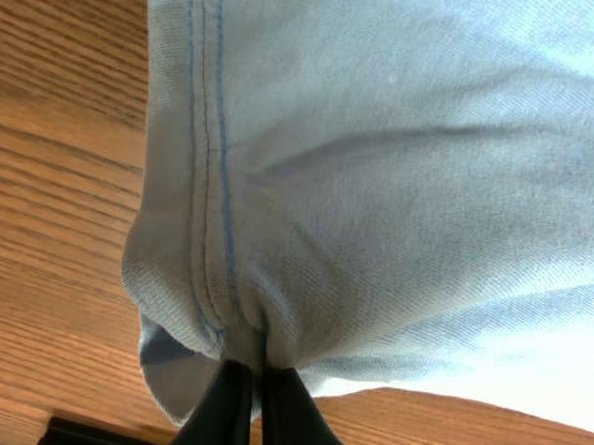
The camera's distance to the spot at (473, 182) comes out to 13.5 cm.
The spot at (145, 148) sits 13.5 cm from the camera.
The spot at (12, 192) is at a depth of 14.6 cm.
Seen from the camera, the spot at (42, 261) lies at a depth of 16.5 cm.
